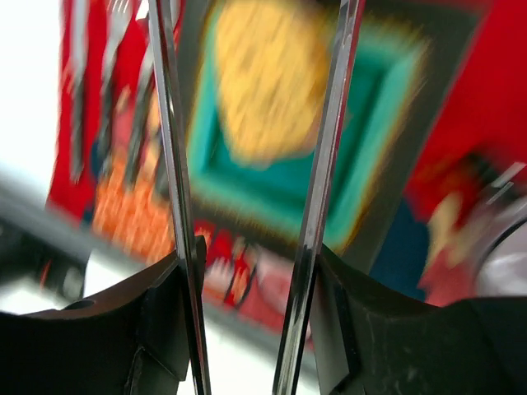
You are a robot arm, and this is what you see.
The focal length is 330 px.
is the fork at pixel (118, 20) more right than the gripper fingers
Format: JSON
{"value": false}

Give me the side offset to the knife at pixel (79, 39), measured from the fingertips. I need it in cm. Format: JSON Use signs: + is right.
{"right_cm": -18.1}

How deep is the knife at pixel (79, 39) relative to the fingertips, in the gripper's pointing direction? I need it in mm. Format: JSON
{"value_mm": 253}

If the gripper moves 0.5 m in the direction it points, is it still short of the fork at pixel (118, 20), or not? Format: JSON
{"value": false}

